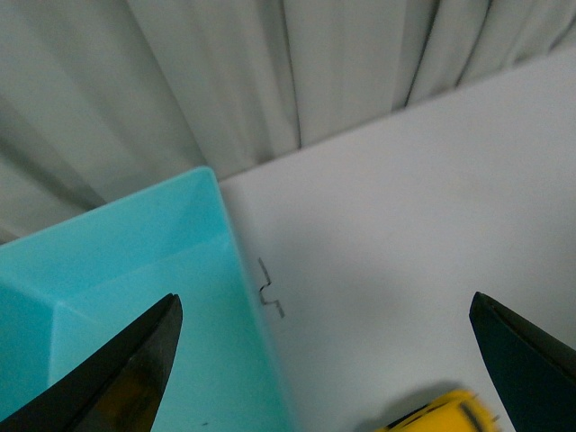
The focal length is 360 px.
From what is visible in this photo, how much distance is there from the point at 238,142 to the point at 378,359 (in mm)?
275

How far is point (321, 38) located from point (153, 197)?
0.221 metres

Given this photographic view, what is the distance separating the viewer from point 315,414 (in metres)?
0.303

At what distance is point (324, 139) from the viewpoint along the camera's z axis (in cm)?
47.6

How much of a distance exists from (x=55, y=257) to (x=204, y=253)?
0.148 m

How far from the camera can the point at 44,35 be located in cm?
26.1

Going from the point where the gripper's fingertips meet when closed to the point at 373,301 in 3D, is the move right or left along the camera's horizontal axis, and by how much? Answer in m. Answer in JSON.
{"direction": "right", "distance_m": 0.075}

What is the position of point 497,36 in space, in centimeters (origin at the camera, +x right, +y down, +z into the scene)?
(25.0, -22.1, 42.5)

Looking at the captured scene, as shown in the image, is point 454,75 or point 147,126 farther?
point 454,75

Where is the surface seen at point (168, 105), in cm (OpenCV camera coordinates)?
(-11.7, -11.3, 35.1)

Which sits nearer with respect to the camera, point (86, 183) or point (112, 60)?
point (112, 60)

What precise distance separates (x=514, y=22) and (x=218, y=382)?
20.04 inches

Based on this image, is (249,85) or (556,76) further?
(556,76)

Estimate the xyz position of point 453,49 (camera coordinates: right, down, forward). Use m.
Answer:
(0.195, -0.203, 0.420)

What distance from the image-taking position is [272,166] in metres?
0.473

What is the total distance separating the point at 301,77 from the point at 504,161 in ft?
0.845

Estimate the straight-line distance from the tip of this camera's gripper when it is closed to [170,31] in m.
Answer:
0.274

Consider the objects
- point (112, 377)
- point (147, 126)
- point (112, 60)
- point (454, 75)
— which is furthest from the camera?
point (454, 75)

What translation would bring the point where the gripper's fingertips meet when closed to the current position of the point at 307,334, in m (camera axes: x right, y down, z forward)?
(0.010, 0.087, 0.241)

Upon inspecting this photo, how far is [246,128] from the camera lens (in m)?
0.406

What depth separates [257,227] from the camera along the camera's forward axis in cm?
42.2

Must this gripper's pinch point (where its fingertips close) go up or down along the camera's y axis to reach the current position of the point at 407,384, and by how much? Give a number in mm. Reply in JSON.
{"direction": "down", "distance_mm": 118}

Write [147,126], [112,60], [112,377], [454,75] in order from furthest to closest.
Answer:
[454,75] > [147,126] > [112,60] > [112,377]

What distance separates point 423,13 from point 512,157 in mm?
194

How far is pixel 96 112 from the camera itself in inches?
12.71

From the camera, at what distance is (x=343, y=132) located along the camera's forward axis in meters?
0.477

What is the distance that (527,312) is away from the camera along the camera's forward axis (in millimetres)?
322
